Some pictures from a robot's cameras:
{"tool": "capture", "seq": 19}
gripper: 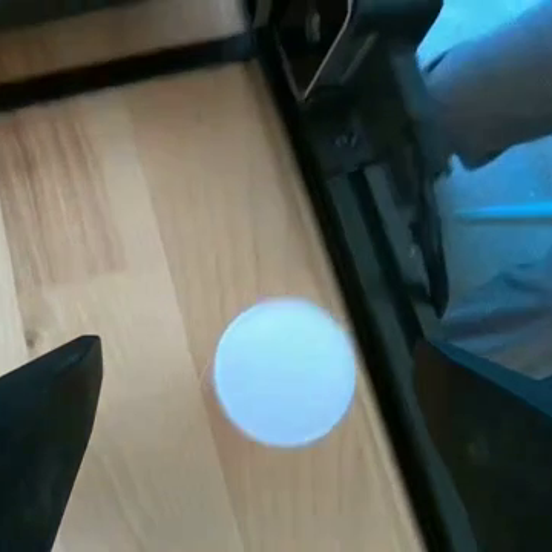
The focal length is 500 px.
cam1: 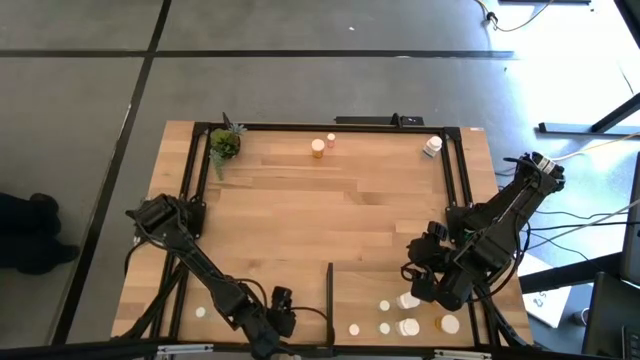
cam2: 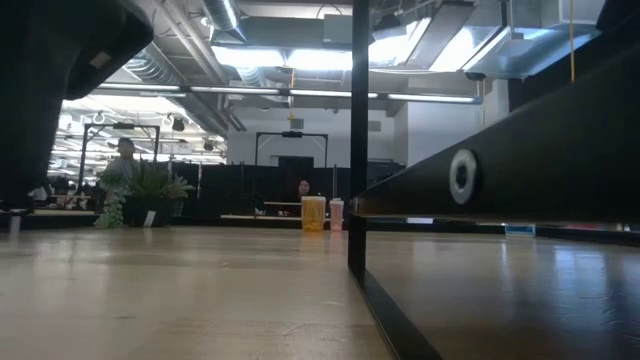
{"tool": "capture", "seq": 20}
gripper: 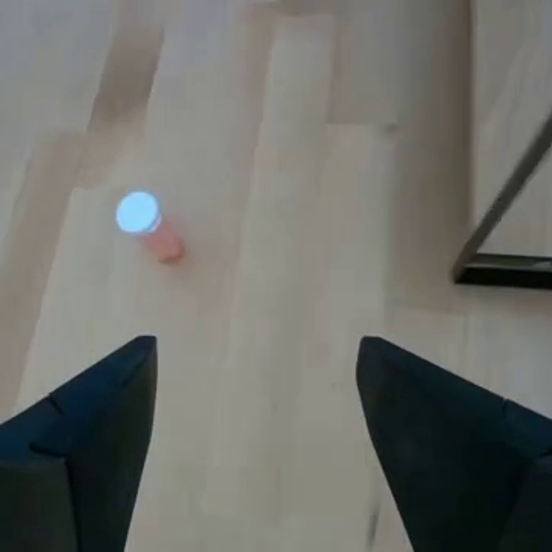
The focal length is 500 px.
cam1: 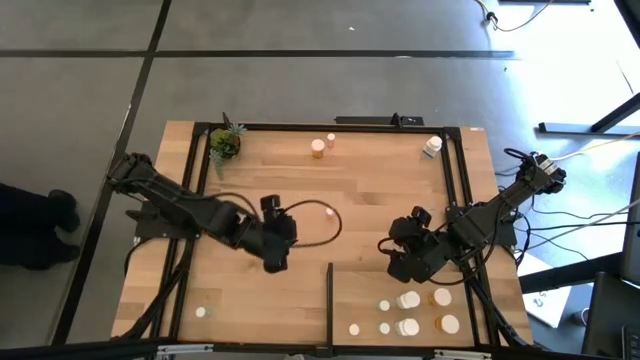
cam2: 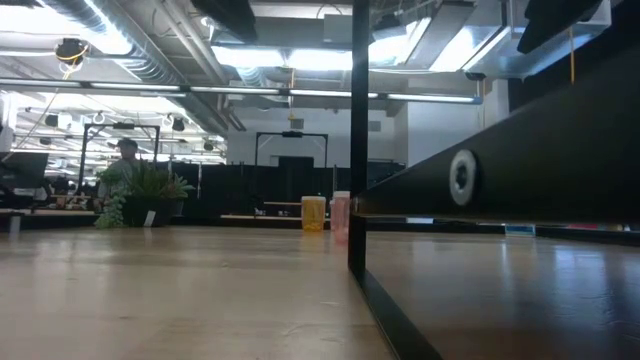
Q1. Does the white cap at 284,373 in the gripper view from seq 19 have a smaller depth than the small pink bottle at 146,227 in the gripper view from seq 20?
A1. yes

